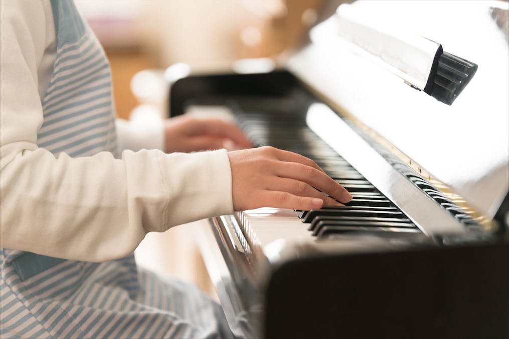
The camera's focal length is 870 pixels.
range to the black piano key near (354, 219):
32 in
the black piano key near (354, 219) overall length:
4 in
